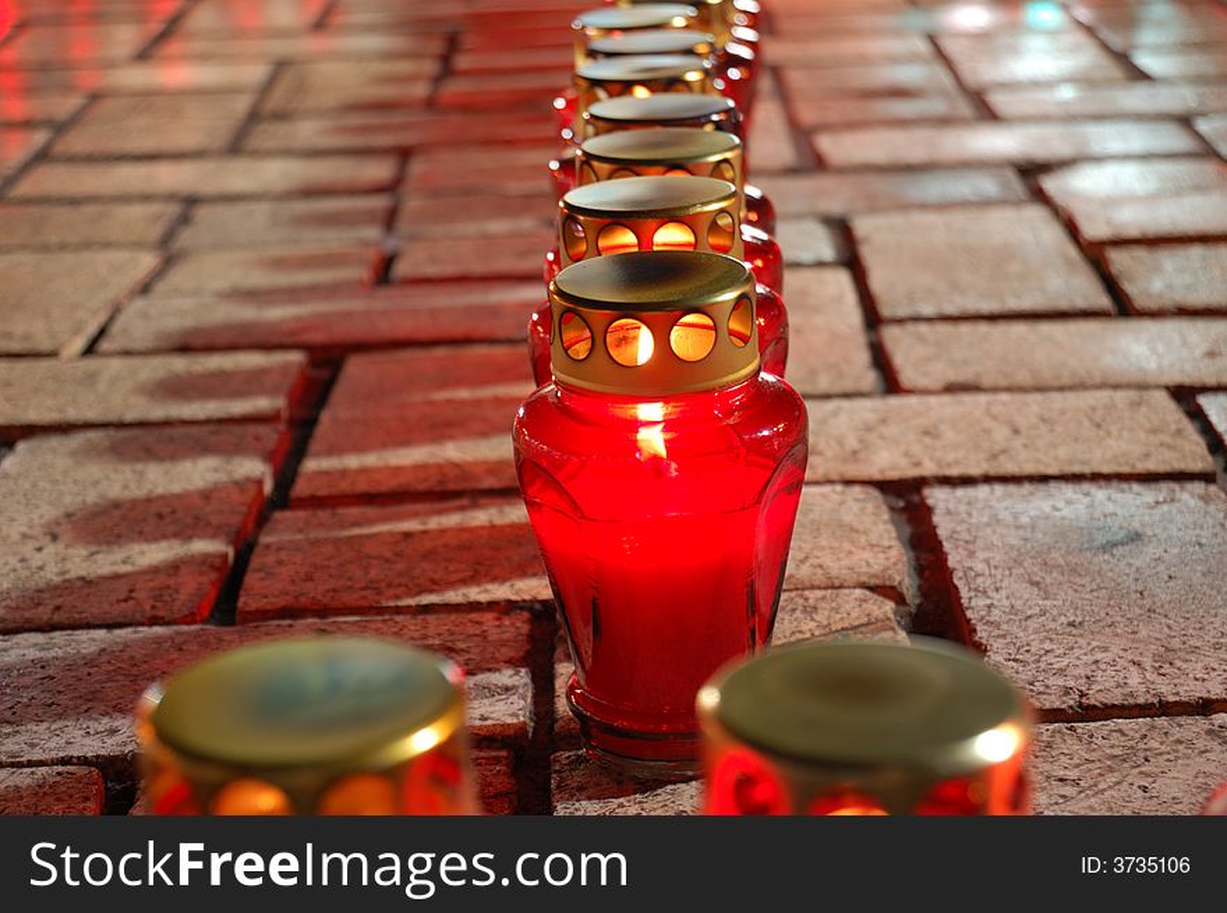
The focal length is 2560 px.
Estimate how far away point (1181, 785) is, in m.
0.790
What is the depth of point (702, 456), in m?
0.732
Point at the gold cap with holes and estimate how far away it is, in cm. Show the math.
Location: (307, 732)
Opposite edges: (137, 735), (463, 729)
Size in the image = √((463 - 137)² + (735 - 729)²) = 326 px
Real size ≈ 6.6 cm
Depth = focal length · real size / size in the image = 2560 · 6.6 / 326 = 51.8 cm
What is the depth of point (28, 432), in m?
1.182
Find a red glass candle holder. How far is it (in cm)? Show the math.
Location: (657, 489)
Opposite edges: (653, 774), (661, 251)
Size in the image = √((661 - 653)² + (774 - 251)²) = 523 px
Real size ≈ 15.2 cm
Depth = focal length · real size / size in the image = 2560 · 15.2 / 523 = 74.4 cm
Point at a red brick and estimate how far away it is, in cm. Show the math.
Location: (329, 318)
Opposite edges: (108, 331), (538, 301)
Size in the image = √((538 - 108)² + (331 - 301)²) = 431 px
Real size ≈ 22.9 cm
Depth = focal length · real size / size in the image = 2560 · 22.9 / 431 = 136.0 cm
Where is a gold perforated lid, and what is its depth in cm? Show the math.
Location: (872, 707)
Opposite edges: (699, 696), (1028, 718)
Size in the image = √((1028 - 699)² + (718 - 696)²) = 330 px
Real size ≈ 6.6 cm
Depth = focal length · real size / size in the image = 2560 · 6.6 / 330 = 51.2 cm
